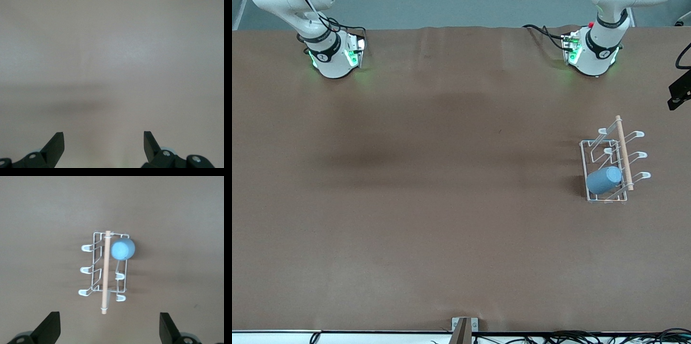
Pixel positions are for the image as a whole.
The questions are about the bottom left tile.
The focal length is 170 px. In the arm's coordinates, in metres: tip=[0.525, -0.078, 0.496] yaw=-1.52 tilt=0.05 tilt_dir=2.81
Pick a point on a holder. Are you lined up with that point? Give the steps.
Holder: pixel (106, 274)
Spot straight below the gripper: (120, 256)
Error right in the picture ≈ -0.037 m
Error up in the picture ≈ -0.028 m
Picture right, in the arm's axes = (cos(yaw), sin(yaw)) = (cos(-1.52), sin(-1.52)) = (0.051, -0.999)
Picture up, in the arm's axes = (-sin(yaw), cos(yaw)) = (0.999, 0.051)
Move = error right × picture right + error up × picture up = -0.037 × (0.051, -0.999) + (-0.028) × (0.999, 0.051) = (-0.030, 0.036) m
New position = tip + move = (0.525, -0.078) + (-0.030, 0.036) = (0.495, -0.042) m
Distance to move = √((-0.030)² + 0.036²) = 0.047 m
Lined up (within 0.02 m)? 0.047 ≥ 0.02, so no
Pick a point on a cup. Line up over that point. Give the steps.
Cup: pixel (123, 249)
Spot straight below the gripper: (120, 256)
Error right in the picture ≈ 0.012 m
Error up in the picture ≈ 0.043 m
Picture right, in the arm's axes = (cos(yaw), sin(yaw)) = (cos(-1.52), sin(-1.52)) = (0.051, -0.999)
Picture up, in the arm's axes = (-sin(yaw), cos(yaw)) = (0.999, 0.051)
Move = error right × picture right + error up × picture up = 0.012 × (0.051, -0.999) + 0.043 × (0.999, 0.051) = (0.044, -0.010) m
New position = tip + move = (0.525, -0.078) + (0.044, -0.010) = (0.569, -0.088) m
Distance to move = √(0.044² + (-0.010)²) = 0.045 m
Already lined up (within 0.02 m)? 0.045 ≥ 0.02, so no
